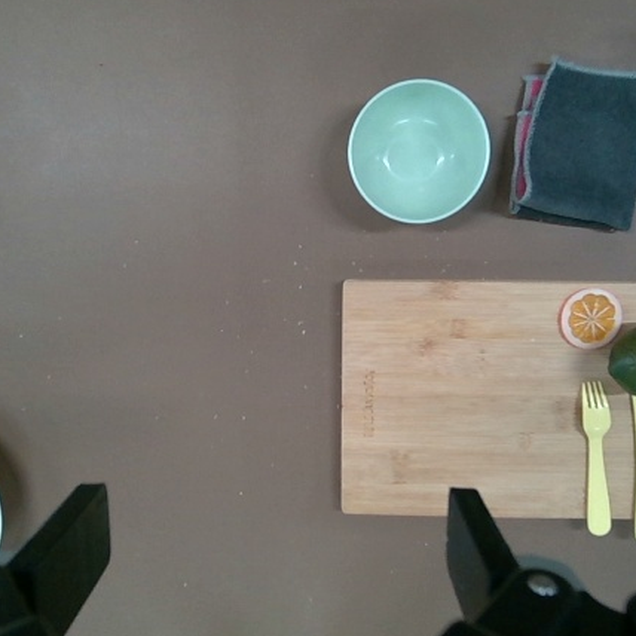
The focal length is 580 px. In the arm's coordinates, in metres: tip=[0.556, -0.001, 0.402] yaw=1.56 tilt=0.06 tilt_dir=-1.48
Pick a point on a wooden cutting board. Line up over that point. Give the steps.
Wooden cutting board: at (461, 375)
Spot straight below the gripper: (331, 302)
Offset right in the image ≈ 0.126 m
Offset up in the image ≈ -0.070 m
Image right, in the arm's axes = (cos(yaw), sin(yaw)) = (cos(1.56), sin(1.56)) = (0.011, 1.000)
Image up, in the arm's axes = (-sin(yaw), cos(yaw)) = (-1.000, 0.011)
Move = offset right × image right + offset up × image up = 0.126 × (0.011, 1.000) + (-0.070) × (-1.000, 0.011) = (0.071, 0.125) m
New position = tip + move = (0.556, -0.001) + (0.071, 0.125) = (0.627, 0.124) m
Length of the move = √(0.071² + 0.125²) = 0.144 m
Lined up before moving (within 0.02 m)? 0.144 ≥ 0.02, so no
